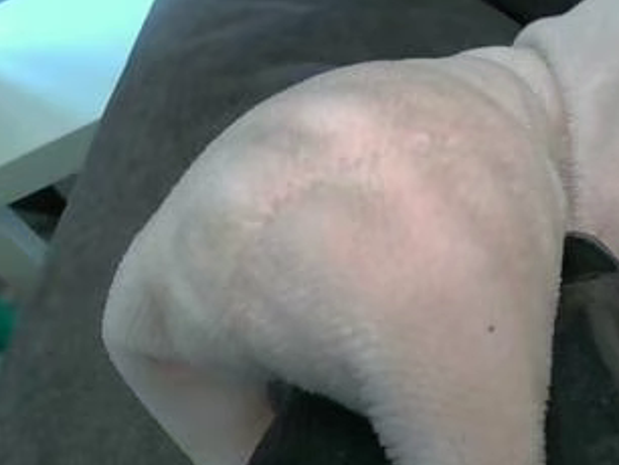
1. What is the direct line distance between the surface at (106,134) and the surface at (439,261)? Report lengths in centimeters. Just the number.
43.8
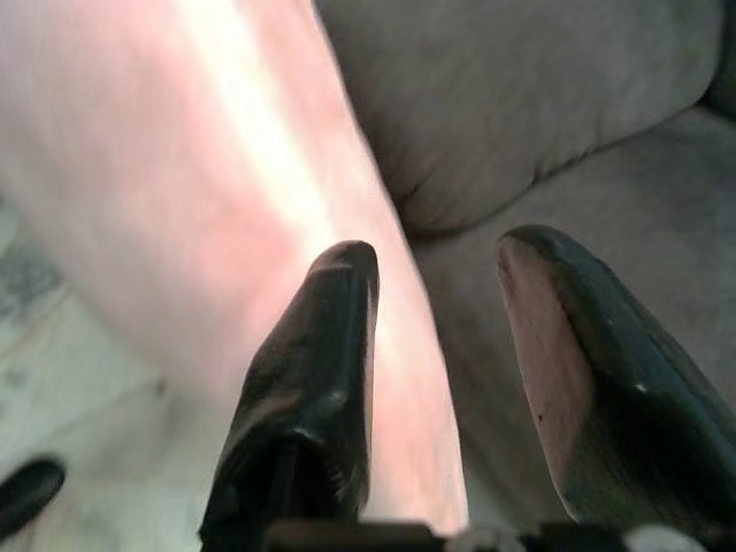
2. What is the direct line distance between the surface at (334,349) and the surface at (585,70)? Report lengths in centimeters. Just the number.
50.0
